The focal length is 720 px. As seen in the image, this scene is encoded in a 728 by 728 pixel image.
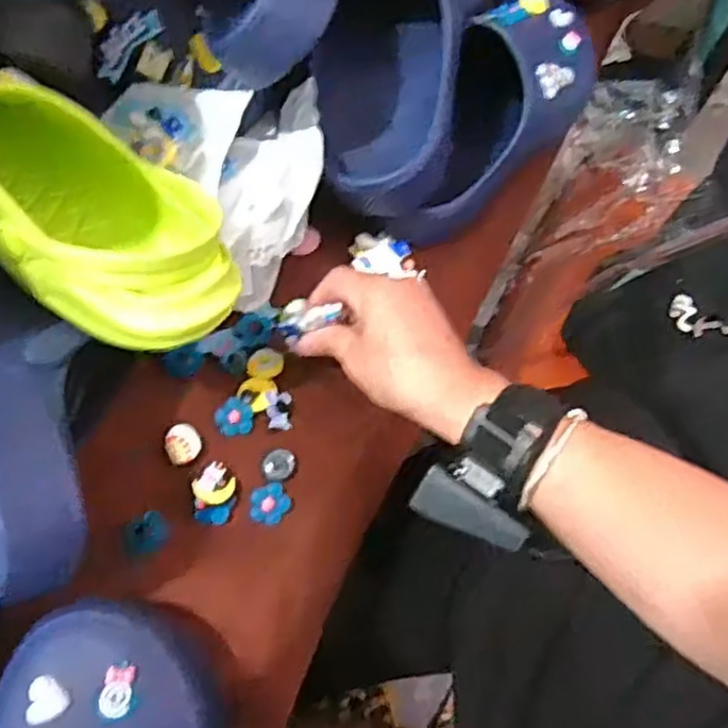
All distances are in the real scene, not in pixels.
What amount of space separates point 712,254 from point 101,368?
18.76 inches

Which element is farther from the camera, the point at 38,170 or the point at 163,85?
the point at 163,85

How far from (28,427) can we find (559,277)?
55.9cm

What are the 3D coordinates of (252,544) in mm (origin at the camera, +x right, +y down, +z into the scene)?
(-68, 111, 453)

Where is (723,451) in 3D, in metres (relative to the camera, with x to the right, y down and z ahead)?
(0.292, 0.070, 0.580)

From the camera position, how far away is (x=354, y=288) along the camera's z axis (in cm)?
44.5

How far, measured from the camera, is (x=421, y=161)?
495mm

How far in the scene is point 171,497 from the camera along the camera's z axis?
0.460m

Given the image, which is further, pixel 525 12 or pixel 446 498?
pixel 525 12

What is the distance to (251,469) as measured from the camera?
0.473 metres

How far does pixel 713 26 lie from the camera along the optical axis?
2.825 ft

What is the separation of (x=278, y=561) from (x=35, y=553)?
0.151m

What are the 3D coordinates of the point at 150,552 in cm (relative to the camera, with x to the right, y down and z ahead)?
(-12.8, 11.3, 44.2)

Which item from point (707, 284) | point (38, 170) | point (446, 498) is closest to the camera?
point (446, 498)

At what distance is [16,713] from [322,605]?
7.50 inches

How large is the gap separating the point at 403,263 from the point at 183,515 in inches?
9.57

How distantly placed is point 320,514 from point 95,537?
0.134m

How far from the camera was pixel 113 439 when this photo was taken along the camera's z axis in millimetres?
471

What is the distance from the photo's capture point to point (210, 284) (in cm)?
42.1

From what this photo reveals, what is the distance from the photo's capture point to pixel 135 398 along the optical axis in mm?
488

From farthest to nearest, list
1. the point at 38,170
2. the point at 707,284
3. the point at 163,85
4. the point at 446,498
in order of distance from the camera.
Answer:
the point at 707,284 > the point at 163,85 > the point at 38,170 > the point at 446,498

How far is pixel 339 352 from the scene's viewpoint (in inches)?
18.25

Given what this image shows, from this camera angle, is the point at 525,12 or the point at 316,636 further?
the point at 525,12
